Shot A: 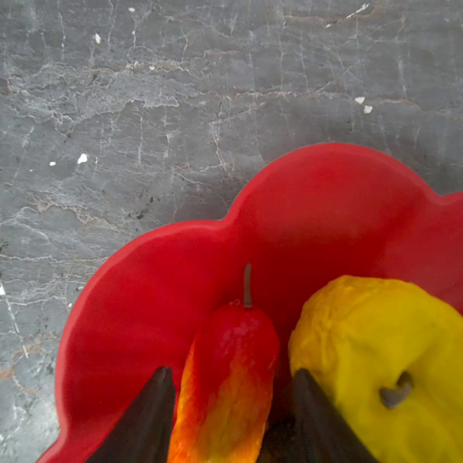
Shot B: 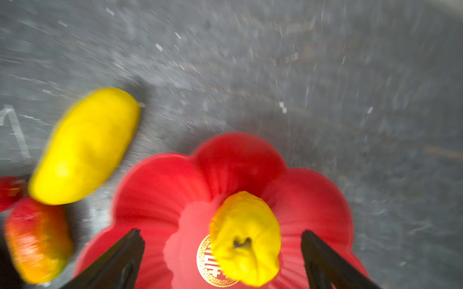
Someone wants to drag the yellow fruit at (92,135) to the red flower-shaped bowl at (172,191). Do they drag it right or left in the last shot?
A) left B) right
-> B
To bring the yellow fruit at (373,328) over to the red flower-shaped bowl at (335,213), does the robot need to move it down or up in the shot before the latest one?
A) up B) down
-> A
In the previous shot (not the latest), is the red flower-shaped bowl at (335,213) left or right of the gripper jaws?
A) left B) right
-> B
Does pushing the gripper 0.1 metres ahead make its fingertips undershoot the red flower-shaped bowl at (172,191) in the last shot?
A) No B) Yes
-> A
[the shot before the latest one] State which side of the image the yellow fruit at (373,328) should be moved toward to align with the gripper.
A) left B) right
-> A
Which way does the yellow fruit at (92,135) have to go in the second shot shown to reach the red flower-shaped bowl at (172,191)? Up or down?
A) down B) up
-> A
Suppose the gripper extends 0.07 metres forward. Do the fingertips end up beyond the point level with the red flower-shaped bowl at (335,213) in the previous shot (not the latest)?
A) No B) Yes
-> B
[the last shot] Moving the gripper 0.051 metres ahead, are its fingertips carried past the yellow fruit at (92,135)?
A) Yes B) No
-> B
